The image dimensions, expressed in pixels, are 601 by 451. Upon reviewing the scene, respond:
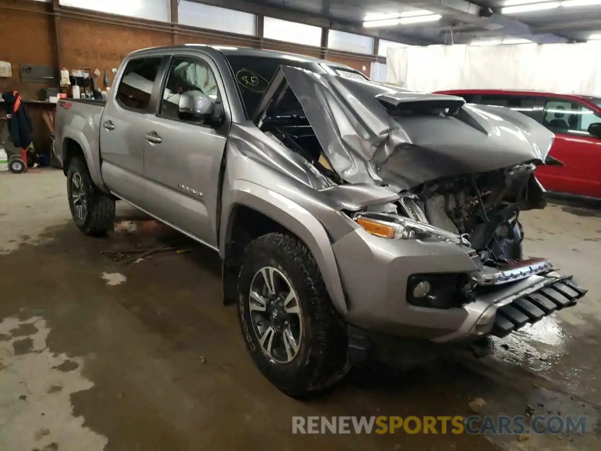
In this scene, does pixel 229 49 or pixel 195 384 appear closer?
pixel 195 384

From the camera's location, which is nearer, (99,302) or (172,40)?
(99,302)

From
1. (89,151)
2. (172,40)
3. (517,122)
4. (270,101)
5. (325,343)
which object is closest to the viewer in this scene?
(325,343)

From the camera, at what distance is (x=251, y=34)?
12.1 meters

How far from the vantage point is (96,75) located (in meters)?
9.72

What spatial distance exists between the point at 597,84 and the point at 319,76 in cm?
854

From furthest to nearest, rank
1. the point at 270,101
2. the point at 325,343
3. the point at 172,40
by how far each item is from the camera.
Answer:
the point at 172,40 → the point at 270,101 → the point at 325,343

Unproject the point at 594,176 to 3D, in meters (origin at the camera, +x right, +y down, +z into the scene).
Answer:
(4.25, -0.71, 6.71)

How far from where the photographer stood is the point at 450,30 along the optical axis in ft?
44.5

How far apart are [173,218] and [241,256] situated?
0.85 meters

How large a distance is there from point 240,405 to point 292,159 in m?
1.24

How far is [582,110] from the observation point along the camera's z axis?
6.90 metres

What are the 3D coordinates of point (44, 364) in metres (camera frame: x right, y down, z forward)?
(-1.42, 0.77, 2.57)

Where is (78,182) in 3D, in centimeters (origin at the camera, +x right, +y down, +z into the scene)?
(-226, -44, 473)

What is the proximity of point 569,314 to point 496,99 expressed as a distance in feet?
16.6

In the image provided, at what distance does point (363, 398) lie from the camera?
2410mm

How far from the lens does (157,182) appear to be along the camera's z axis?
11.0 feet

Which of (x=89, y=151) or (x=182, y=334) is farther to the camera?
(x=89, y=151)

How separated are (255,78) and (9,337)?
2.21m

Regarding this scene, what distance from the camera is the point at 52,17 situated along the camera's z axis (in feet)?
29.9

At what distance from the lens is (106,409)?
2242 millimetres

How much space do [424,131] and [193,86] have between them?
166 centimetres

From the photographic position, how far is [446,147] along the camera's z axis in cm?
232
